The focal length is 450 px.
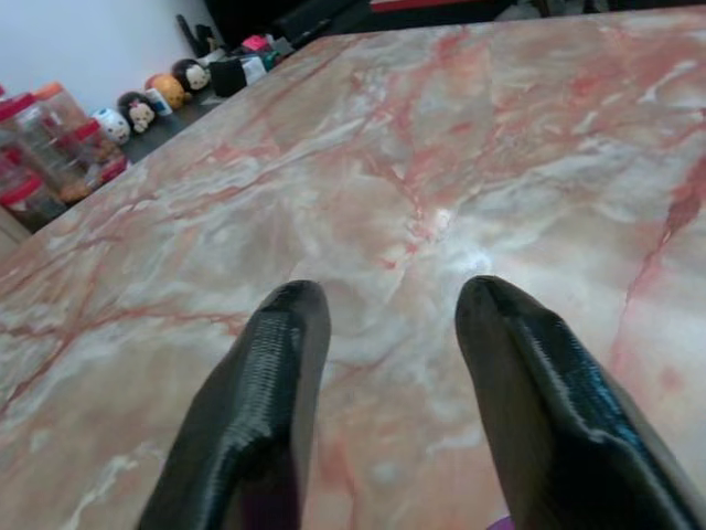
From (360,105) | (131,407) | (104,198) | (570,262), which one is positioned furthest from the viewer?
(104,198)

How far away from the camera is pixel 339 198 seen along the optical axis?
440mm

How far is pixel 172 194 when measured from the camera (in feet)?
1.939

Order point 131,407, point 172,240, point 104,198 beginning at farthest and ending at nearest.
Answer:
point 104,198 > point 172,240 > point 131,407

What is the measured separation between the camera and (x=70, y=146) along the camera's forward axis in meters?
1.159

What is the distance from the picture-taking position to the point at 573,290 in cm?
27.2

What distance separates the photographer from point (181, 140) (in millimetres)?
743

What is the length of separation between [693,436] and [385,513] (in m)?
0.148

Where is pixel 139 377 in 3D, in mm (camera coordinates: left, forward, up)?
(175, 355, -91)

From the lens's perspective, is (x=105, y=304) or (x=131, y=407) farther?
(x=105, y=304)

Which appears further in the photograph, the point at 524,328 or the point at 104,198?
the point at 104,198

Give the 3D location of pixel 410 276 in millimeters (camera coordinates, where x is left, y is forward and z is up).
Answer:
(-41, 329, -9)

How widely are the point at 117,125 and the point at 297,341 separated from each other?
1.547 metres

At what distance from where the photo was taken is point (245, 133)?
0.657 metres

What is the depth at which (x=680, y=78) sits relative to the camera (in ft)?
1.261

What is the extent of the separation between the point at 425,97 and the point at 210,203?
0.949ft

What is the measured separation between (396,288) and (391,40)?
1.824ft

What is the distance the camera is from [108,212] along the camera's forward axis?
62.8 cm

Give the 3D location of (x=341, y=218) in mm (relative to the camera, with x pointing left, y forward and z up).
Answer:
(14, 415, 44)

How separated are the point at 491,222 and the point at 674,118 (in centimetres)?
17.3

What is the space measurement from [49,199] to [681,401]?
1.309m

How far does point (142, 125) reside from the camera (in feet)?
4.581

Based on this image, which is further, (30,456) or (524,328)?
(30,456)
